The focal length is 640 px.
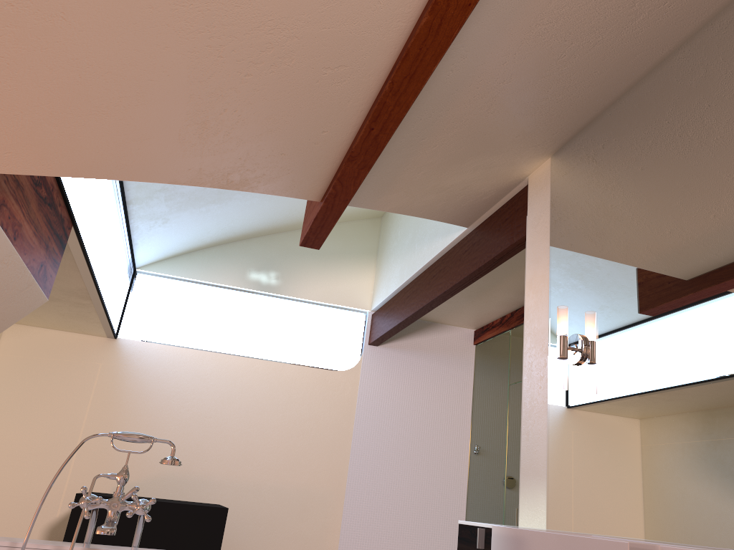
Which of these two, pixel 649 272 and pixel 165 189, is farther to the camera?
pixel 165 189

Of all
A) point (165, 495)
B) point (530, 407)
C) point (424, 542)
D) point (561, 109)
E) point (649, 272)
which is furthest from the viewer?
point (424, 542)

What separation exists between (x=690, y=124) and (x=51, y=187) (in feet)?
7.47

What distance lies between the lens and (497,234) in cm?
348

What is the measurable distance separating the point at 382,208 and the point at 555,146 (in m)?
0.85

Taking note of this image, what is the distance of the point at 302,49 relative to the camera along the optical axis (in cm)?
165

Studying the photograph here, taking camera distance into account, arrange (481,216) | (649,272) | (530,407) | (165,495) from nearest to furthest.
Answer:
(649,272) → (530,407) → (481,216) → (165,495)

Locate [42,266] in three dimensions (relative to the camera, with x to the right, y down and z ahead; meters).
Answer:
(-1.27, -0.13, 2.49)

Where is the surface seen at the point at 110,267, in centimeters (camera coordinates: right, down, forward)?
(-173, -22, 428)

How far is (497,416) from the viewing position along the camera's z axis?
5236mm

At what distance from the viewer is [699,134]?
81.3 inches

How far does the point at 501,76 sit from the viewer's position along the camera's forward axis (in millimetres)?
2138

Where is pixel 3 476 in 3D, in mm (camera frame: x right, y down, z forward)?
(-2603, 1262, 4545)

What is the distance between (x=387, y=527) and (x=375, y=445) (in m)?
0.66

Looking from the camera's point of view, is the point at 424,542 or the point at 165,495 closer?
the point at 165,495

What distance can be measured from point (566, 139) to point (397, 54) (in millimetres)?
1343

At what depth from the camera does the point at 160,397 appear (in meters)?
5.00

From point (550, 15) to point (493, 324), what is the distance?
12.9 feet

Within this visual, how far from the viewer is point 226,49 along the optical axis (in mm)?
1543

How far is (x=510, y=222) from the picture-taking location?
11.0 ft

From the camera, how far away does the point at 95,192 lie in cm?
332

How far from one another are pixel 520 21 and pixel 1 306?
2074 millimetres
